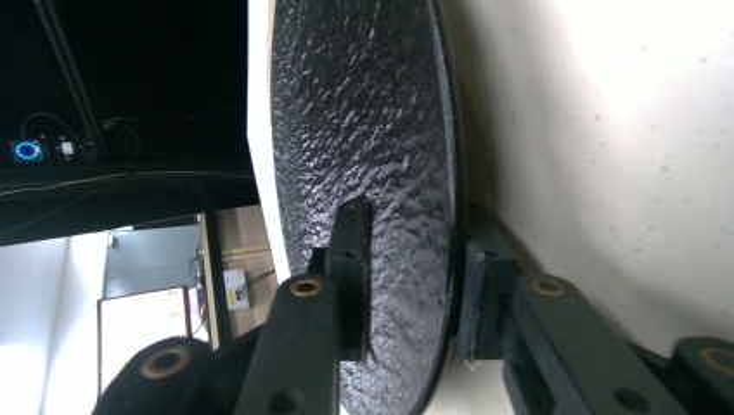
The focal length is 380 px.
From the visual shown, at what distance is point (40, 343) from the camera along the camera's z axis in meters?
2.95

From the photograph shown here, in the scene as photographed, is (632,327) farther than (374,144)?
No

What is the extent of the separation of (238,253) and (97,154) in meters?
0.66

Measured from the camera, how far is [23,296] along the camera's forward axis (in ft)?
9.77

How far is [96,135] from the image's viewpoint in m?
1.41

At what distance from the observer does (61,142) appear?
1417 millimetres

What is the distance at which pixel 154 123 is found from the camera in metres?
1.52

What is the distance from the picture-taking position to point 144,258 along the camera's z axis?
3423mm

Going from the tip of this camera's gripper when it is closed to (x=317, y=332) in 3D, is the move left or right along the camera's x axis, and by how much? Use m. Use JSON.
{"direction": "left", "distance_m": 0.018}

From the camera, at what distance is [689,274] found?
0.06m

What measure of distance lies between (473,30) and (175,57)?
61.14 inches

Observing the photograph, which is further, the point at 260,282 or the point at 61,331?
the point at 61,331

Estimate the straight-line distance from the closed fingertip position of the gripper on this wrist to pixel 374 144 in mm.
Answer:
42

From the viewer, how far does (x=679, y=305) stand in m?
0.07

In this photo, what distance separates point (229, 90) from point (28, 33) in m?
0.63

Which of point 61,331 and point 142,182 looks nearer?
point 142,182

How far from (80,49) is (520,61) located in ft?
5.30

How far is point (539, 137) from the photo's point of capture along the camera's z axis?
3.51 inches

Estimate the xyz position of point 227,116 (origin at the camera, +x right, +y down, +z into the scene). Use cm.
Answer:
(-59.4, -38.7, 160.9)

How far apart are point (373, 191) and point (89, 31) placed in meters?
1.53

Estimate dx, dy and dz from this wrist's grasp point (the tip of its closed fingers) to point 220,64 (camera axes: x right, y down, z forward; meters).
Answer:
(-0.563, -0.548, 1.309)

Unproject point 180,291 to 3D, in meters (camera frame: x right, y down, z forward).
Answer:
(-0.854, 0.393, 1.725)

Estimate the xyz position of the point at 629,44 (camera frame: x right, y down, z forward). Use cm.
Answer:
(4.8, -3.0, 6.8)

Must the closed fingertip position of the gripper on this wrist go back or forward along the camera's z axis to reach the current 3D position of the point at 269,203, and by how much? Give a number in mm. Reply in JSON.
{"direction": "forward", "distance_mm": 386}

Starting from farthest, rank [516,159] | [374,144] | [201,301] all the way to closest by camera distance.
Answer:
[201,301]
[374,144]
[516,159]

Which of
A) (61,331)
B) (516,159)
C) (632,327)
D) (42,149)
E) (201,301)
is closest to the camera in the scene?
(632,327)

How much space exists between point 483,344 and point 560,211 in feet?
0.12
